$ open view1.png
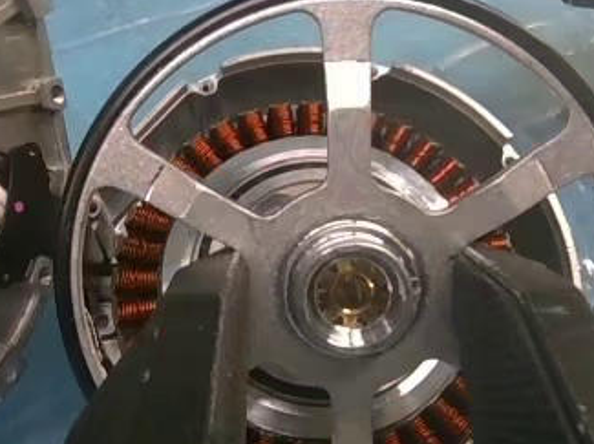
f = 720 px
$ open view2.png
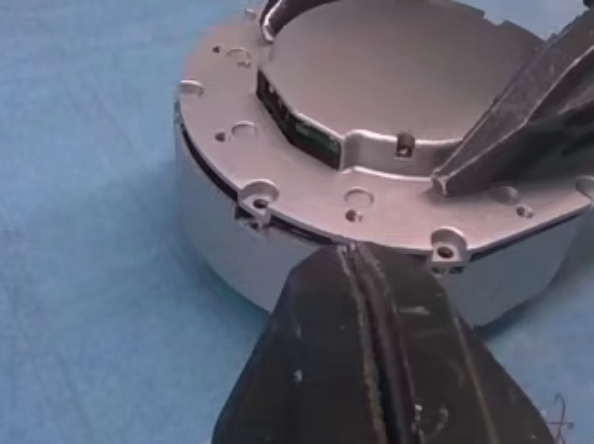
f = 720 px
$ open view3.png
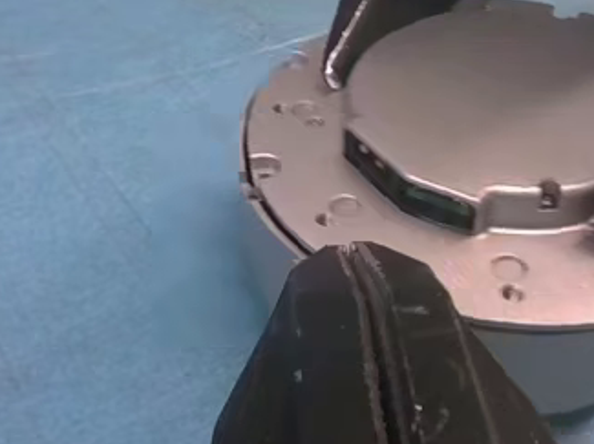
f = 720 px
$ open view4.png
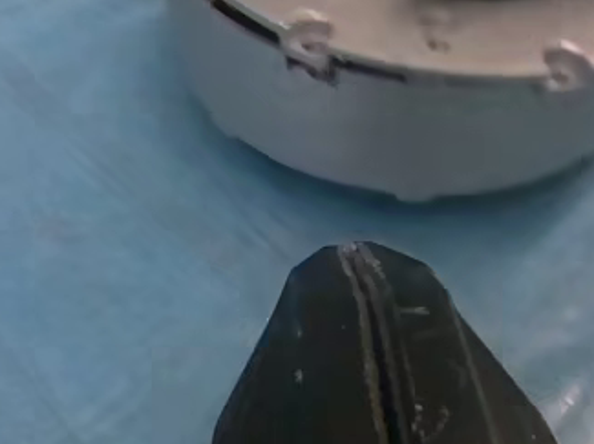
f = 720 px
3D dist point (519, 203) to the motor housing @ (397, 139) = 3 cm.
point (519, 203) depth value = 13 cm.
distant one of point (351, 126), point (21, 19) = Point (21, 19).
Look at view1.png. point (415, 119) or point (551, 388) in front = Point (551, 388).
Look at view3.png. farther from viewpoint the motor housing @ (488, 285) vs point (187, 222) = Point (187, 222).
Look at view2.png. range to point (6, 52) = 24 cm.
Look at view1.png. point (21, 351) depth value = 12 cm.
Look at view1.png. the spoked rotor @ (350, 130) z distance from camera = 10 cm.
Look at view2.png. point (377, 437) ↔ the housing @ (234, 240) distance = 8 cm.
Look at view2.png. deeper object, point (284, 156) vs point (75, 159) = Point (75, 159).
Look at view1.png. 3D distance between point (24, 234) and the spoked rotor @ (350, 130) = 6 cm.
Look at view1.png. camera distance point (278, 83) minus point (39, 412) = -2 cm.
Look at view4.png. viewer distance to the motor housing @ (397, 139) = 11 cm.
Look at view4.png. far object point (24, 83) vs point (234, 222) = Point (24, 83).
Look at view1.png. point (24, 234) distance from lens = 11 cm.
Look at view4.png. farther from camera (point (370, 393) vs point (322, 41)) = Point (322, 41).
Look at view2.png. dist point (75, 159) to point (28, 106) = 3 cm.
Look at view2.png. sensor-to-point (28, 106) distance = 22 cm.
